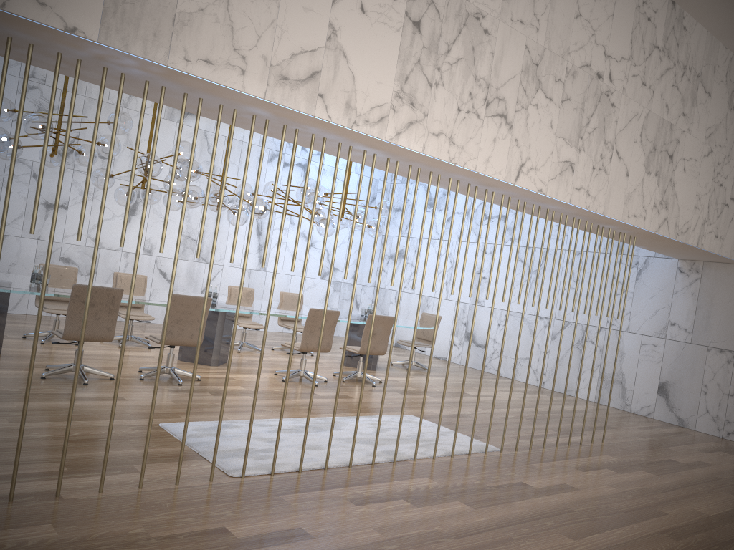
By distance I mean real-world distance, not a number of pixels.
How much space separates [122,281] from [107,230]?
2.32 meters

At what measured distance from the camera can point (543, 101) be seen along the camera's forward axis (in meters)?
5.67

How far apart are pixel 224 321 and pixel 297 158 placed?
5.86 meters

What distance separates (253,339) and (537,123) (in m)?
7.53

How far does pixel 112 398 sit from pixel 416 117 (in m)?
3.84

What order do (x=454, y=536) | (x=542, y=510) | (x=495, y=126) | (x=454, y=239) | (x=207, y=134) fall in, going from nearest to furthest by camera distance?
(x=454, y=536) → (x=542, y=510) → (x=495, y=126) → (x=207, y=134) → (x=454, y=239)

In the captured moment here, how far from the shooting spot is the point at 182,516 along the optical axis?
143 inches

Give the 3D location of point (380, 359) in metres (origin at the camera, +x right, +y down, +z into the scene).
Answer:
(0.26, 1.57, 11.84)

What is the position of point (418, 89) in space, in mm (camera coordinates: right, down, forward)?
(379, -1377, 4706)

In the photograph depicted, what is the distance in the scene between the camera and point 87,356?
25.5 feet

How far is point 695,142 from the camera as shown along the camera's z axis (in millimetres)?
7608

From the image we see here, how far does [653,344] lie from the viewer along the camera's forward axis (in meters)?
9.95

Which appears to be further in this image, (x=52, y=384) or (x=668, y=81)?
(x=668, y=81)

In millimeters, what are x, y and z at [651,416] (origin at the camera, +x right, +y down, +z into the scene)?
(4400, 2192, 9841)

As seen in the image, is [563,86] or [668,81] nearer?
[563,86]

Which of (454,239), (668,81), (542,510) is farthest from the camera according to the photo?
(454,239)

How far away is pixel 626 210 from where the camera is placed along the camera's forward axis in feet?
22.2

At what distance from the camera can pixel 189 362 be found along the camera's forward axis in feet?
27.8

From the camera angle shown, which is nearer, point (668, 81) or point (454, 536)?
point (454, 536)

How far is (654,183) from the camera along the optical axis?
278 inches

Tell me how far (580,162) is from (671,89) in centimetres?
194

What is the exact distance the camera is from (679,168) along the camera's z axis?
741cm

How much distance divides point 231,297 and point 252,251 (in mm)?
3140
